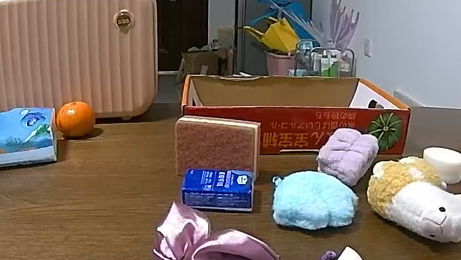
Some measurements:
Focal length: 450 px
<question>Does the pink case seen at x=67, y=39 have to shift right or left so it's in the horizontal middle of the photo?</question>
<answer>right</answer>
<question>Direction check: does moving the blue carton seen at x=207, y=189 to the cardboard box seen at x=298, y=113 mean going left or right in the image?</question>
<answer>right</answer>
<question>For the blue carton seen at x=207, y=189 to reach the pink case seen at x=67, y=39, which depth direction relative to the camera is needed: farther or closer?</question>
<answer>farther</answer>
